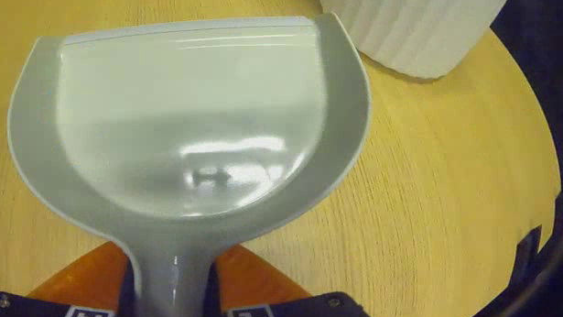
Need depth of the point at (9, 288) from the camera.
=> It's 112 millimeters away.
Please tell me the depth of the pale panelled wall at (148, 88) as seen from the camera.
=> I can't answer that: there isn't a pale panelled wall in the photo.
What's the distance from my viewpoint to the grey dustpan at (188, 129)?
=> 156 millimeters or so.
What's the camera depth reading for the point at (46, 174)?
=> Somewhere near 111 millimeters.
